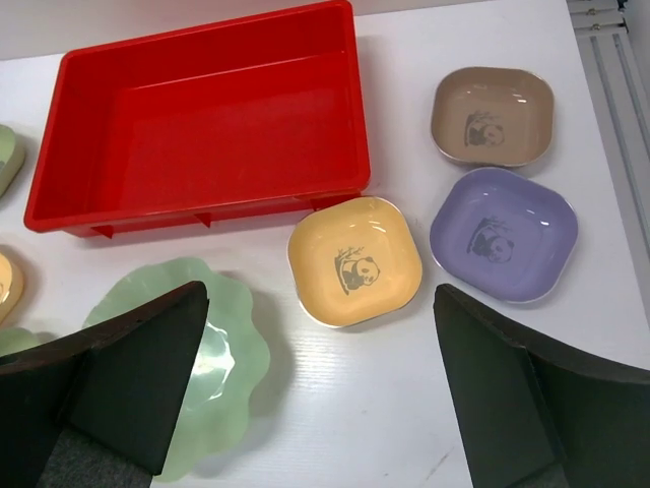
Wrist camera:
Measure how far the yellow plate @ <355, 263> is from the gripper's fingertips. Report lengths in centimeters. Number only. 33.7
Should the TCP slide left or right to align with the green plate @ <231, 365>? left
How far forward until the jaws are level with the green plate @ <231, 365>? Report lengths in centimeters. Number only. 10.6
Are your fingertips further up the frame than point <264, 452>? yes
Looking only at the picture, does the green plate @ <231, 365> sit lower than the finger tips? yes
